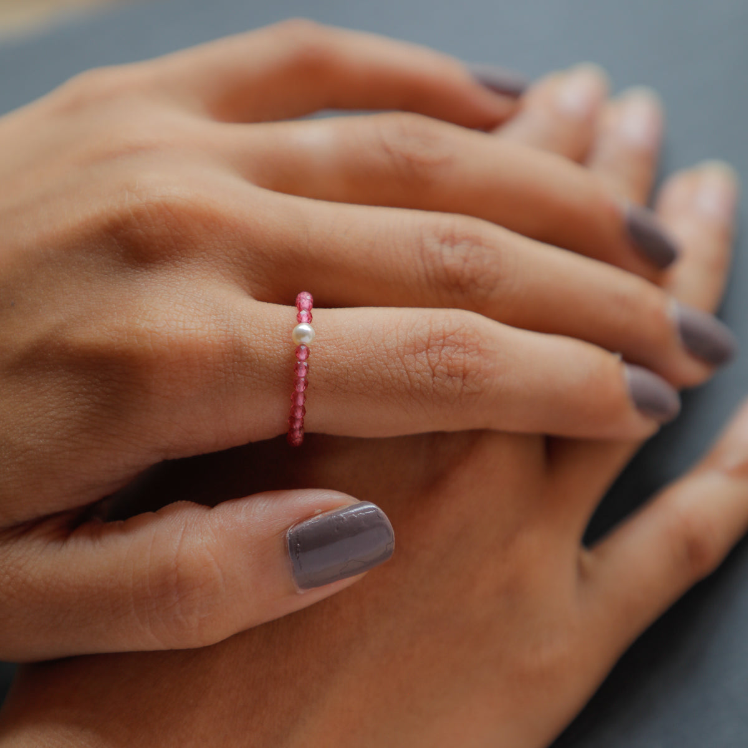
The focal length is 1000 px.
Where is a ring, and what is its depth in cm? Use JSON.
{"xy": [300, 369], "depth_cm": 12.9}
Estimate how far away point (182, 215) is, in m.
0.137
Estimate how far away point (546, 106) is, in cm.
18.9
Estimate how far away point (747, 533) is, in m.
0.156
